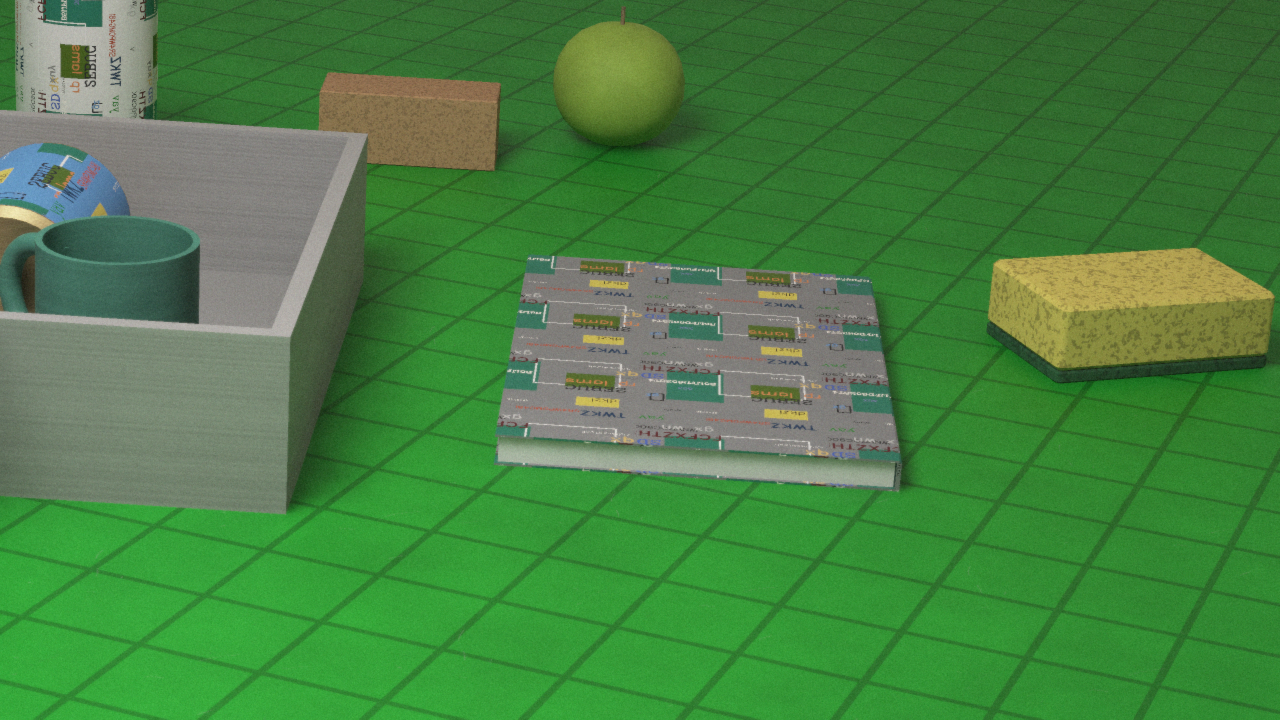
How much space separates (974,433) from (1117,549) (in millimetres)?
132

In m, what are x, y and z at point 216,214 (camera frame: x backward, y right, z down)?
(-1.468, -0.206, -0.071)

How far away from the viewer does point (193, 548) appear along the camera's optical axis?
116.7 centimetres

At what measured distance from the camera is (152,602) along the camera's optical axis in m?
1.118

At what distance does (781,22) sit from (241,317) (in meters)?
0.742

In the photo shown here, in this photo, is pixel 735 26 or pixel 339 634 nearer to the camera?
pixel 339 634

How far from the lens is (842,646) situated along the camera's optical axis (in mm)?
1119

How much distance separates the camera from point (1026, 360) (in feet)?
4.699

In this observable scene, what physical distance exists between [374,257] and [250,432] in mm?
340

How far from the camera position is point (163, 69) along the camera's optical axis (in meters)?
1.846

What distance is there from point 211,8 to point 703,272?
0.632m

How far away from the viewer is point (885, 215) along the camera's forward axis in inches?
64.90

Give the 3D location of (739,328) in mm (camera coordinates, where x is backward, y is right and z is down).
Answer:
(-1412, 47, -15)

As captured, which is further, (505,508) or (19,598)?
(505,508)

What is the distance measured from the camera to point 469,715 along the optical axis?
1047 millimetres

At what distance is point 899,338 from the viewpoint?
4.773 ft

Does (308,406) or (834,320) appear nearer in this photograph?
(308,406)
